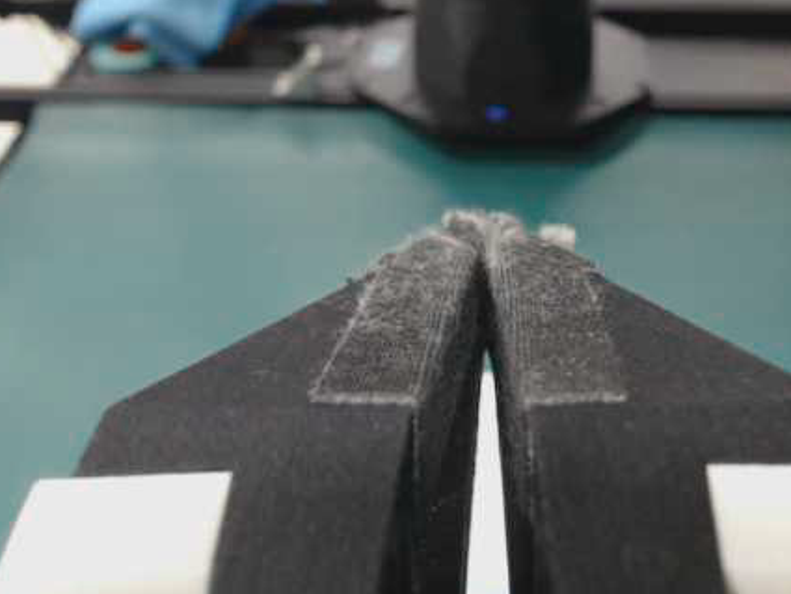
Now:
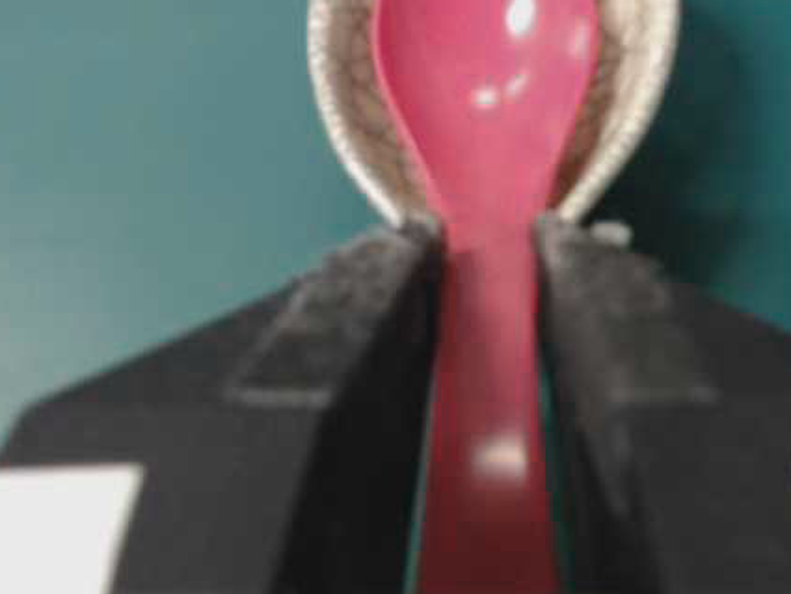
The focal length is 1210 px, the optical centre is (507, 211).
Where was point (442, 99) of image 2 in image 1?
out of view
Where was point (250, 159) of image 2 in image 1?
out of view
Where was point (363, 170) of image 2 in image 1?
out of view
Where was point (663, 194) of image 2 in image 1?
out of view
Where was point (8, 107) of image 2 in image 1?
out of view
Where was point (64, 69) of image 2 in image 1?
out of view
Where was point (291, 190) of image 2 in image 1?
out of view
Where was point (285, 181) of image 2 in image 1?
out of view
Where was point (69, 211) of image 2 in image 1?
out of view
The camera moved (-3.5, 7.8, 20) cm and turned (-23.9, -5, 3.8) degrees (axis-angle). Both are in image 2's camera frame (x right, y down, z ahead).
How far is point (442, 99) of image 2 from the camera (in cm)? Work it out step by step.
Same point in image 1: out of view, so can't triangulate
Depth ≈ 19.3 cm
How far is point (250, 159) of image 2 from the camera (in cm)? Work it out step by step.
Same point in image 1: out of view, so can't triangulate
Depth ≈ 22.6 cm
